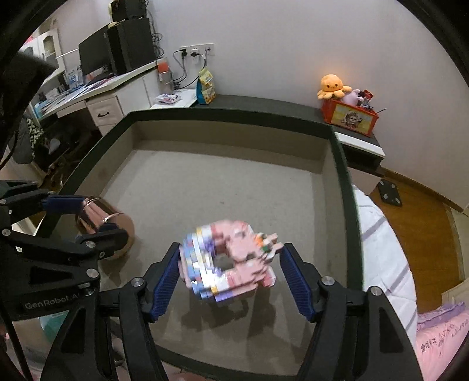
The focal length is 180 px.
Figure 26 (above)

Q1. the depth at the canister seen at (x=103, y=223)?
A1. about 113 mm

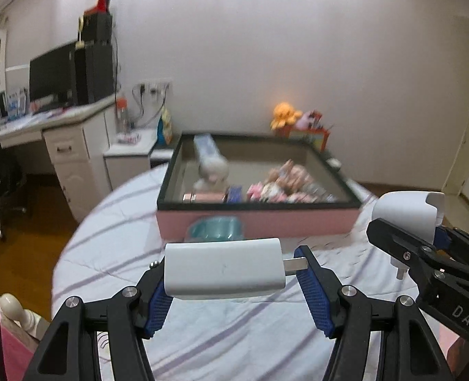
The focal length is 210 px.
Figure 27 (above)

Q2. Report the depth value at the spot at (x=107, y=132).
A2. about 1043 mm

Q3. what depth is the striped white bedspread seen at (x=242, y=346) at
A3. about 148 mm

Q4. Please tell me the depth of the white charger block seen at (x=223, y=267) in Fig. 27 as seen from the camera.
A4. about 79 mm

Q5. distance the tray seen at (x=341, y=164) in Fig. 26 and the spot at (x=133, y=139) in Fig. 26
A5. about 266 mm

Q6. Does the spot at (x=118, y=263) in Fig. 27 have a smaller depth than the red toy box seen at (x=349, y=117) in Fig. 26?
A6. yes

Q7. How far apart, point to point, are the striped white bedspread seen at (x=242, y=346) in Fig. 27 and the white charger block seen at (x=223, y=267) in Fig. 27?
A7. about 127 mm

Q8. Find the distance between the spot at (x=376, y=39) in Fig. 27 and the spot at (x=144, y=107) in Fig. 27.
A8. about 1771 mm

